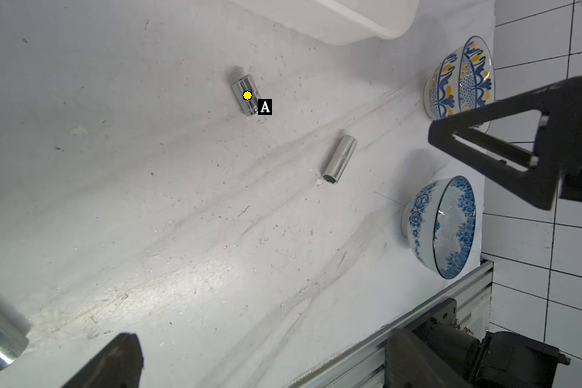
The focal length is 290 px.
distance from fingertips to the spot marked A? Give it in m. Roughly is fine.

0.17 metres.

